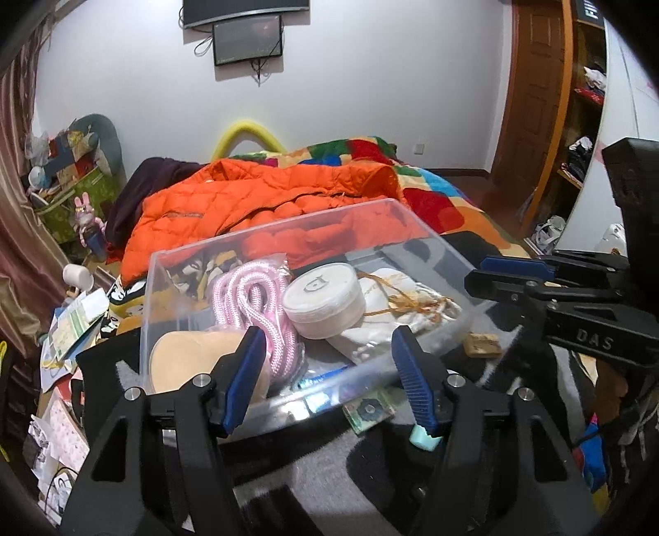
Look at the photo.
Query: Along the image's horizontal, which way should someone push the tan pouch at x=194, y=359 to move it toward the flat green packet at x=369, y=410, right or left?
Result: right
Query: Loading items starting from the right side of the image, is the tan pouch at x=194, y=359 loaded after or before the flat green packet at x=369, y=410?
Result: after
